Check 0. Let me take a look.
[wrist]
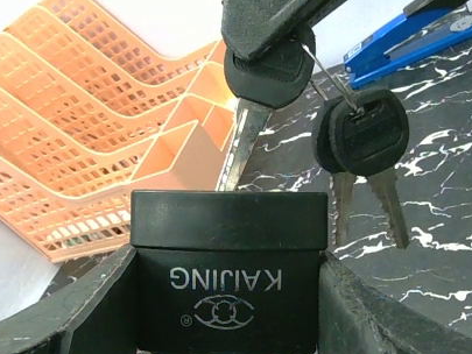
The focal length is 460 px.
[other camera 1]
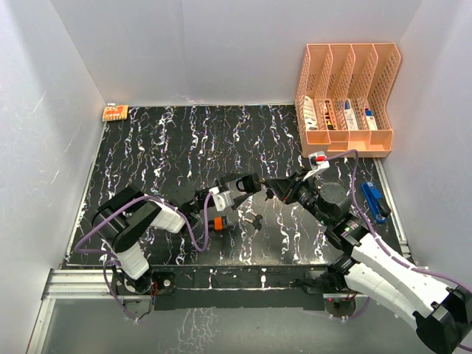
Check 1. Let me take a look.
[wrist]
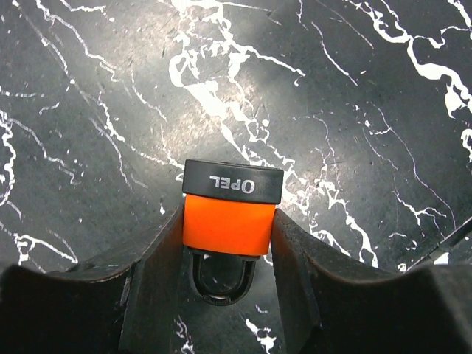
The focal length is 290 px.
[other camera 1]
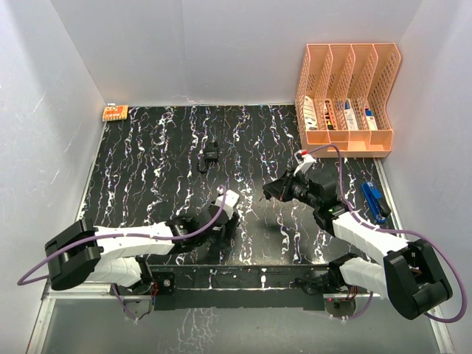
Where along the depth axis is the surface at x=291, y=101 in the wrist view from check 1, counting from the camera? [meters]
about 0.197 m
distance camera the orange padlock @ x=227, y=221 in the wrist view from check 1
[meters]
about 0.130 m
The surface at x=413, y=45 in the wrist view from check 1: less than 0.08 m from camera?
nope
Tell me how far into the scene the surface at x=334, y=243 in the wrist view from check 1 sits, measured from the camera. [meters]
about 0.200 m
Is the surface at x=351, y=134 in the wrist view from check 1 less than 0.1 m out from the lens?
nope
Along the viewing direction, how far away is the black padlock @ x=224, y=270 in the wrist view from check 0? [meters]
about 0.122 m
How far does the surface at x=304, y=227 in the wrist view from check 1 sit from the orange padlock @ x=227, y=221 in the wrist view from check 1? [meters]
about 0.086 m
